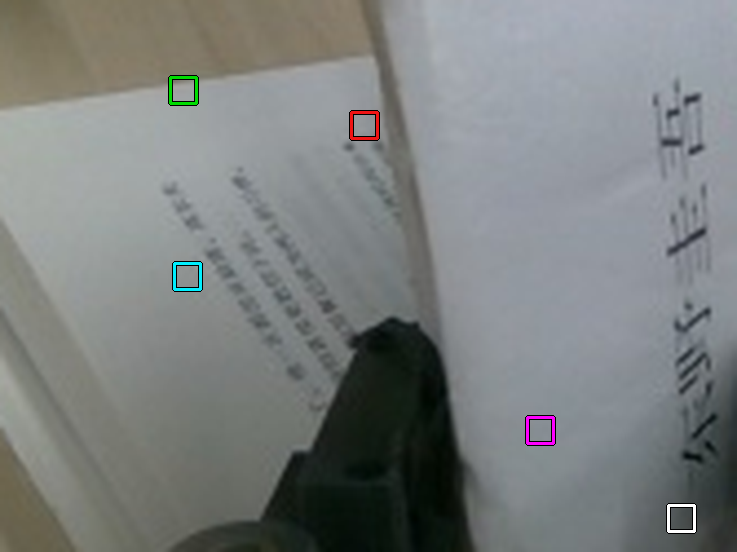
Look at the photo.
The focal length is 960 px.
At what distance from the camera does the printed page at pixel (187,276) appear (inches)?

6.6

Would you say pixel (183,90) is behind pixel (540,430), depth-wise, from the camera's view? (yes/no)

yes

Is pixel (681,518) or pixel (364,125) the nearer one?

pixel (681,518)

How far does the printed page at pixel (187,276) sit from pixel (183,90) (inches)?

1.6

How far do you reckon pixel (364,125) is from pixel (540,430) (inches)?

5.1

